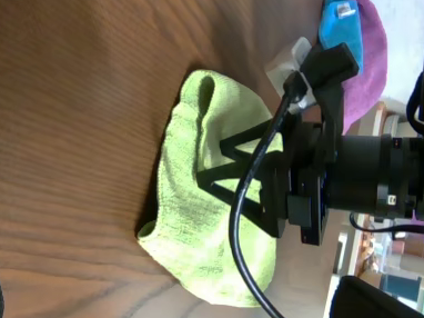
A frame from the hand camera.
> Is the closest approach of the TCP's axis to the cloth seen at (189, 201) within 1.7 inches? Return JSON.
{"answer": false}
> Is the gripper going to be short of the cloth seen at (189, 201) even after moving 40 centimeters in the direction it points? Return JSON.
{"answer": false}
